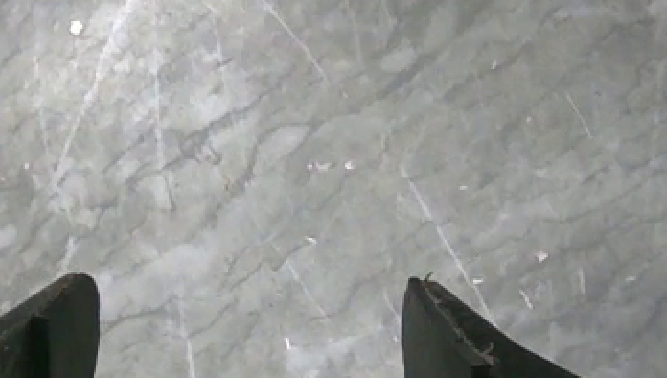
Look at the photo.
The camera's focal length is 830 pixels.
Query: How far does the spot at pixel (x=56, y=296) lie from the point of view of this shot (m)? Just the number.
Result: 0.13
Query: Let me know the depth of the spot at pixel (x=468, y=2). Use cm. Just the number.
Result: 22
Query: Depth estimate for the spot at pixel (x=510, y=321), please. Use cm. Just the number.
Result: 23
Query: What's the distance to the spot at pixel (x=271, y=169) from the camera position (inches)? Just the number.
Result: 9
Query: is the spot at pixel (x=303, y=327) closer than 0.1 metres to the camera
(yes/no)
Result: No.
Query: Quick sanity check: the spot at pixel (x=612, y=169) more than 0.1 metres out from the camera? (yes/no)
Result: Yes.
